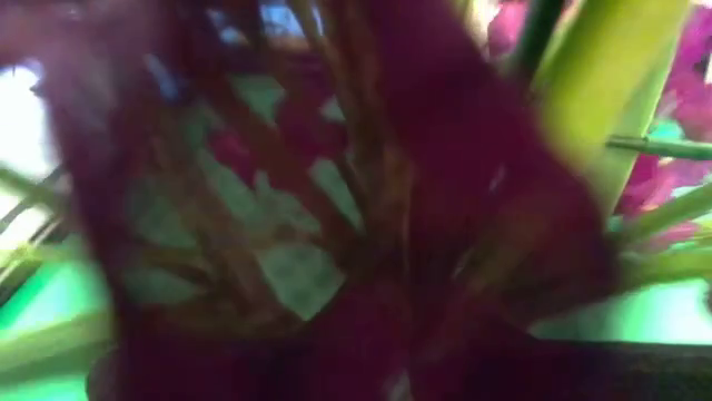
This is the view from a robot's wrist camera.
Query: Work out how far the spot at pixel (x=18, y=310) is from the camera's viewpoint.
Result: Approximately 31.8 centimeters.
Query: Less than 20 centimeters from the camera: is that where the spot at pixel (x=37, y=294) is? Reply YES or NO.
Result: NO
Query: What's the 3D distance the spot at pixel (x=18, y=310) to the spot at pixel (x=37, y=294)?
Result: That's roughly 1.7 centimeters.
